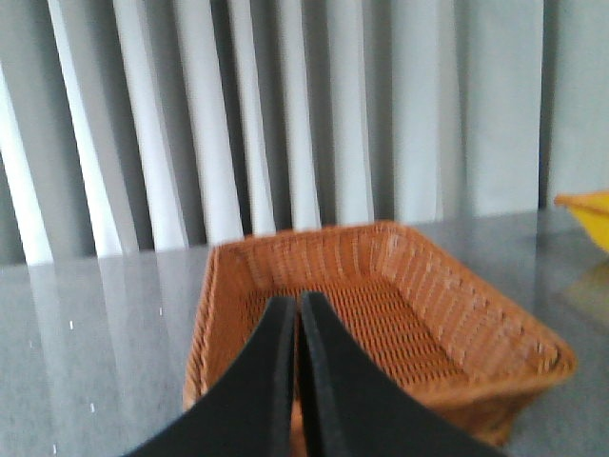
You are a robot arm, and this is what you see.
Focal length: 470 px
**Question:** what is distance between the spot at 211,360 and the spot at 504,342
[cm]
**Answer:** Around 20.7 cm.

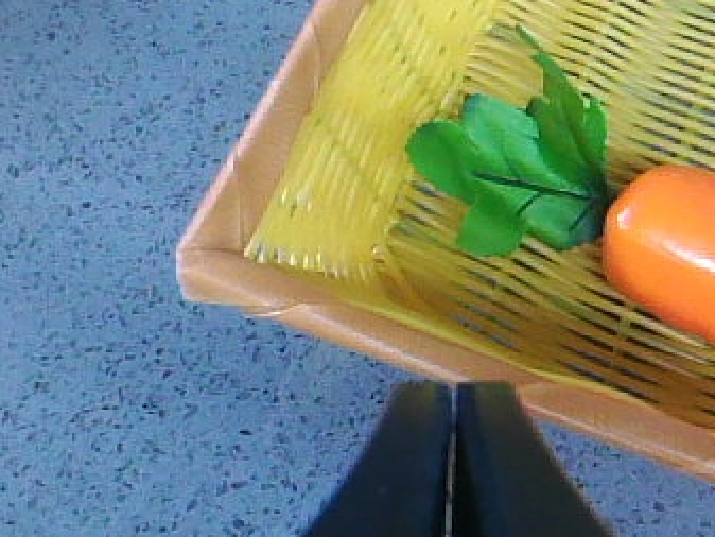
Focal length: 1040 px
**Question:** what is distance between the spot at 32,22 and the spot at 39,115
[cm]
**Answer:** Around 3.8 cm.

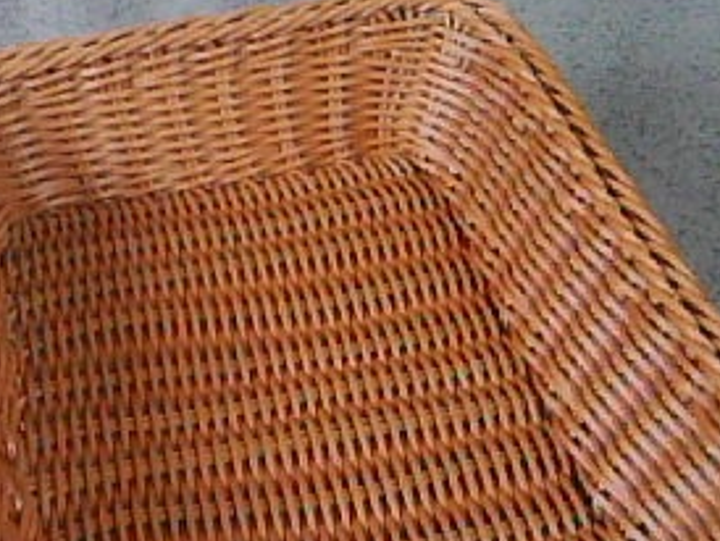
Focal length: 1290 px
**Question:** what is distance between the spot at 250,166 and the spot at 645,114
[cm]
**Answer:** Around 17.2 cm.

